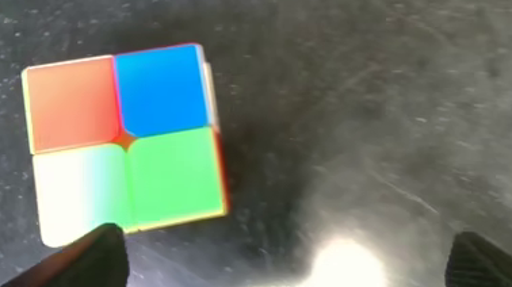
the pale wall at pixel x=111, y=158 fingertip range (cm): not in frame
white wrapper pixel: not in this picture
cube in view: YES
